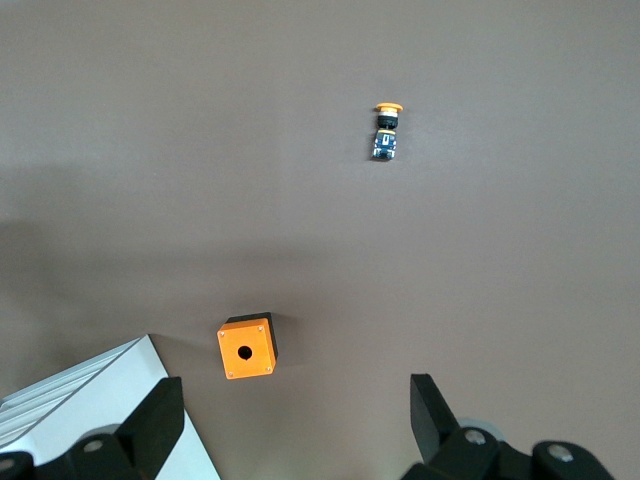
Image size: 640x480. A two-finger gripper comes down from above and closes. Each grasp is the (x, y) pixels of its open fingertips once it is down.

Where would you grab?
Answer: [[369, 131], [401, 134]]

